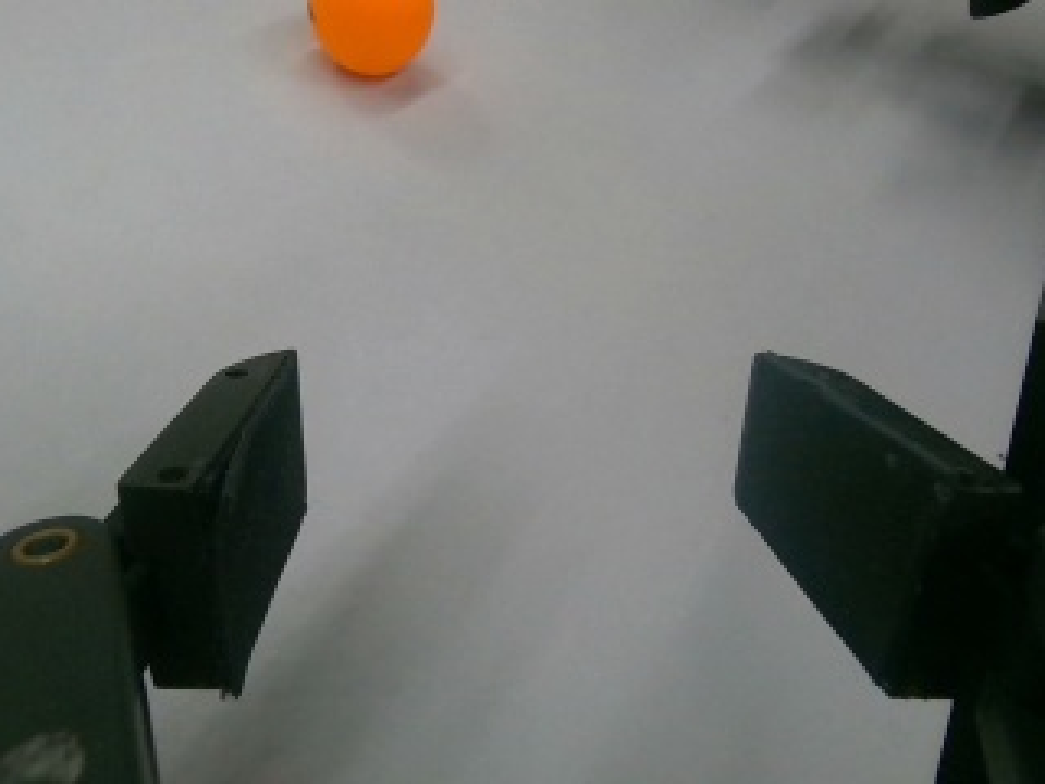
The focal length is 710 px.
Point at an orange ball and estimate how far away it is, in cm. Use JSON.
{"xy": [370, 31], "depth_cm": 21.7}
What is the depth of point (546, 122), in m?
0.243
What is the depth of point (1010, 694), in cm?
6.6
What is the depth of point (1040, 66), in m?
0.337
